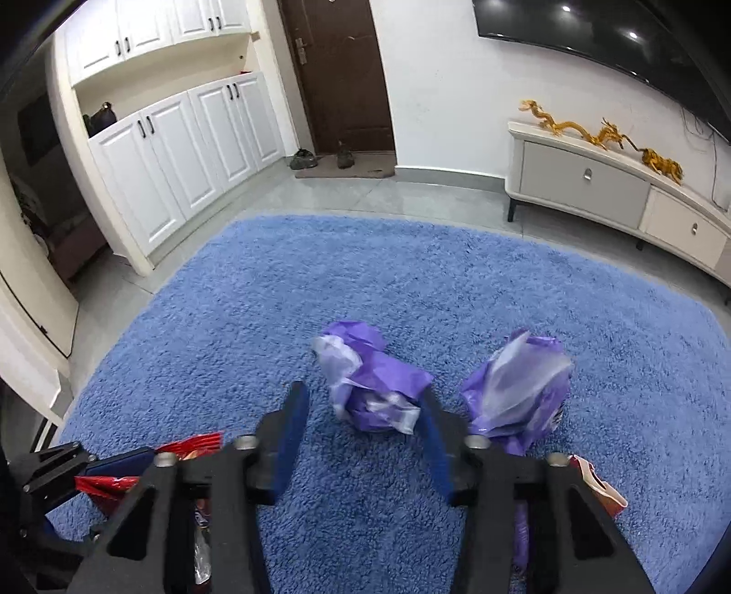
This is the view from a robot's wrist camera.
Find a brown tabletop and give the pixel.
I don't see a brown tabletop.
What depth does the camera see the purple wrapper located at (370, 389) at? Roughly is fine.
Somewhere near 11 centimetres.
